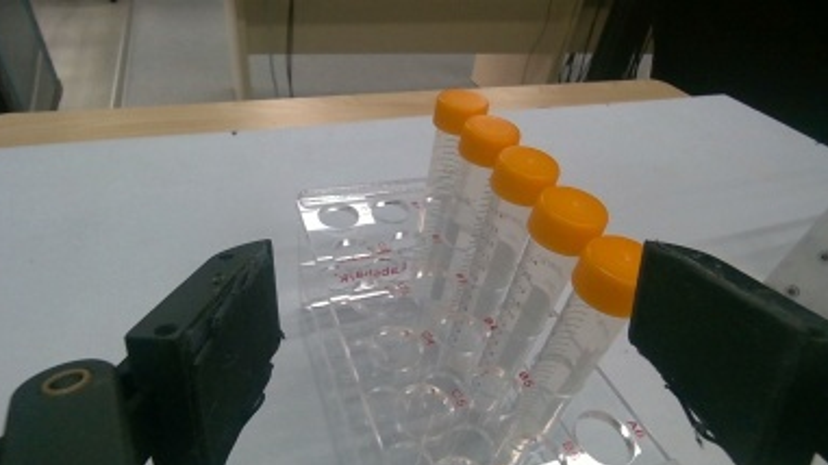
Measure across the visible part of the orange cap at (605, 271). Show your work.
Physical span ≈ 1.9 cm
Edges: (599, 309), (611, 238)
Span in the image = √((611 − 599)² + (309 − 238)²) = 72 px
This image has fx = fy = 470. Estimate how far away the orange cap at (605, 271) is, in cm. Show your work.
Distance from the camera = focal length × physical span ÷ span in the image = 470 × 1.9 ÷ 72 = 12.4 cm
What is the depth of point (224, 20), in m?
2.710
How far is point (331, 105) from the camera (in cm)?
48.5
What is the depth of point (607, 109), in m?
0.517
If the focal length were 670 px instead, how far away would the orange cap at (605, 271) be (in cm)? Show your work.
Distance from the camera = focal length × physical span ÷ span in the image = 670 × 1.9 ÷ 72 = 17.7 cm
